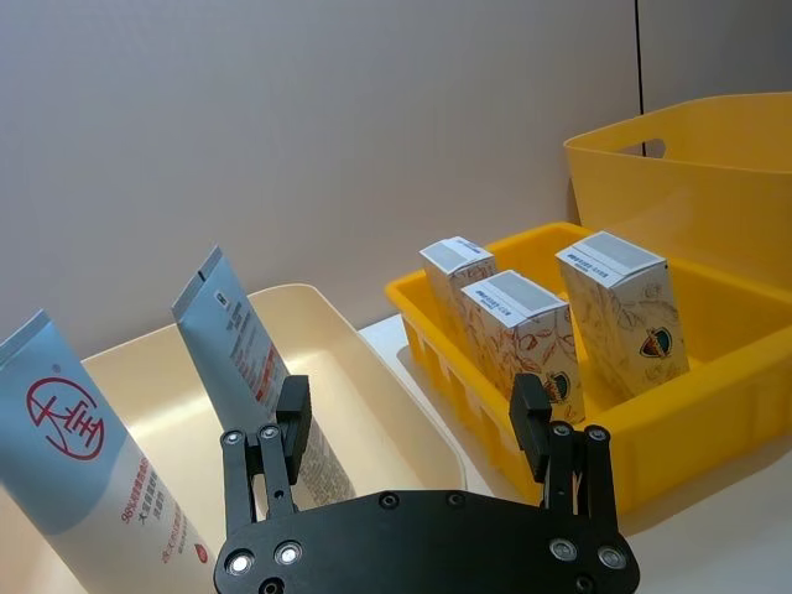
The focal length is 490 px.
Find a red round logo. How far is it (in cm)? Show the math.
Location: (62, 407)
Edge pixels: (40, 380), (97, 455)
Span in the image = √((97 - 40)² + (455 - 380)²) = 94 px
True span ≈ 3.8 cm
Distance from the camera = focal length × true span / span in the image = 490 × 3.8 / 94 = 19.8 cm
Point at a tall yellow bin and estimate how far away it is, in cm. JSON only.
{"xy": [710, 203], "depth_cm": 35.3}
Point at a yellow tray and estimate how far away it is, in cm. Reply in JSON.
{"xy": [713, 413], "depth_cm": 23.1}
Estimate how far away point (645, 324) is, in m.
0.271
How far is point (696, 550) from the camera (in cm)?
22.6
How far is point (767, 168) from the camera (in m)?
0.514
